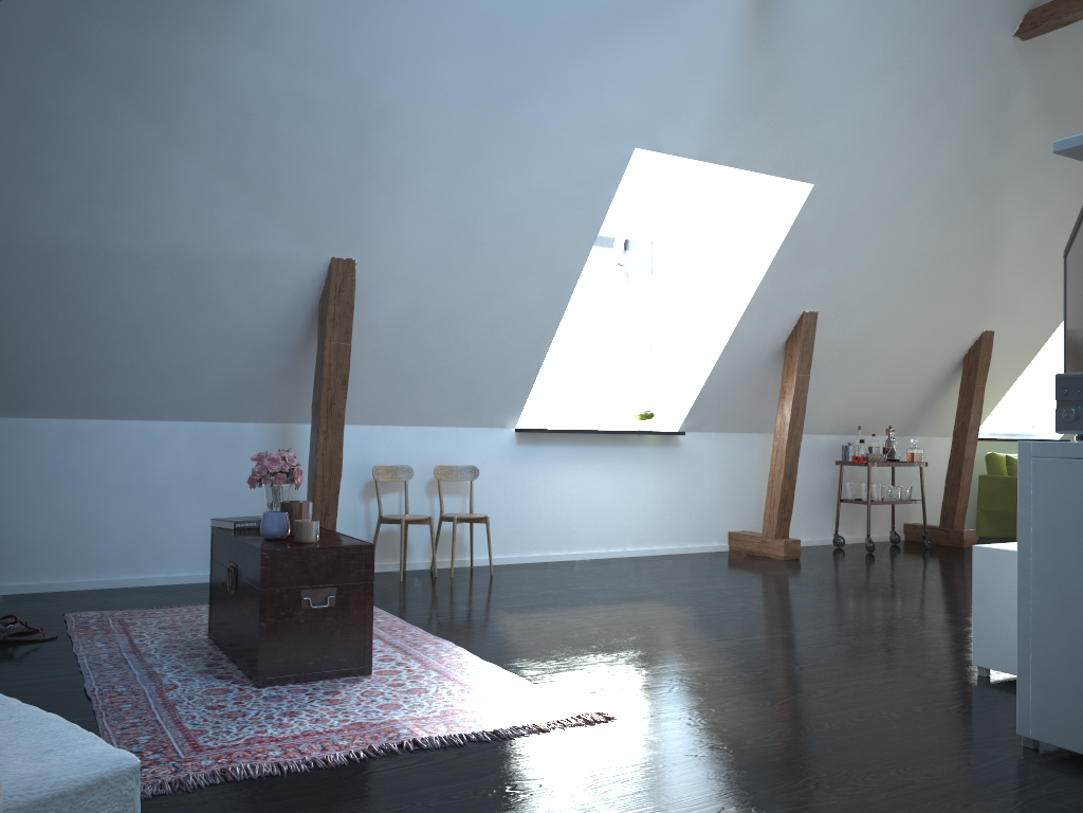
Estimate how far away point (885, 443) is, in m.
8.146
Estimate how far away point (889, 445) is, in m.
8.010
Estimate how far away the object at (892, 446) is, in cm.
784.8
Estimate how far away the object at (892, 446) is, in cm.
796.4
